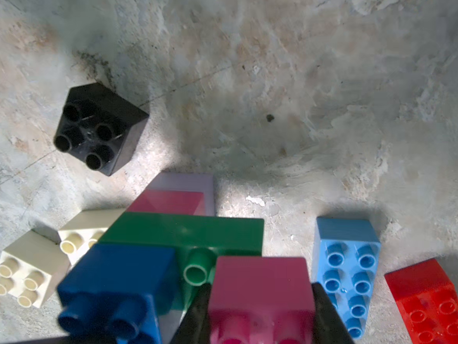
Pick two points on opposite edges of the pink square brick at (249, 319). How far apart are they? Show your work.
True span ≈ 2.9 cm
Opposite edges: (209, 319), (314, 319)
Span in pixels = 314 − 209 = 105 px
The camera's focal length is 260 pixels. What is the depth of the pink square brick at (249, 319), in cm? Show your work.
Depth = focal length × true span ÷ span in pixels = 260 × 2.9 ÷ 105 = 7.2 cm
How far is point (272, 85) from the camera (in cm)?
13.2
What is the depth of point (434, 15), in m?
0.118
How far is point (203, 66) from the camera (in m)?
0.131
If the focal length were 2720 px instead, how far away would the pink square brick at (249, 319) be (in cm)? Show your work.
Depth = focal length × true span ÷ span in pixels = 2720 × 2.9 ÷ 105 = 75.1 cm
